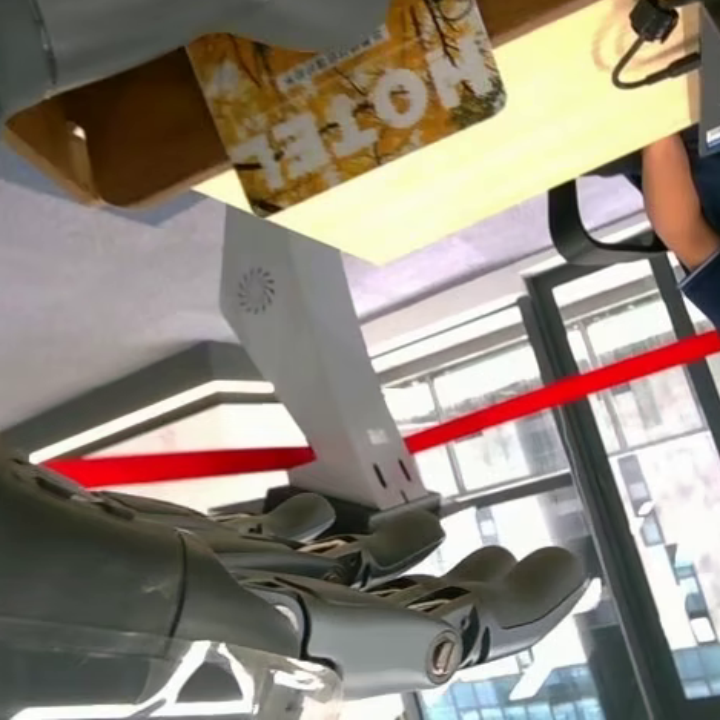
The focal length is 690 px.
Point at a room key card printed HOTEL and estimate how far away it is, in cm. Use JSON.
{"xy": [323, 114], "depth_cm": 13.2}
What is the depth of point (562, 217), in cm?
107.1
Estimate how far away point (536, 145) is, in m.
0.516
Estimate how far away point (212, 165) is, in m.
0.141
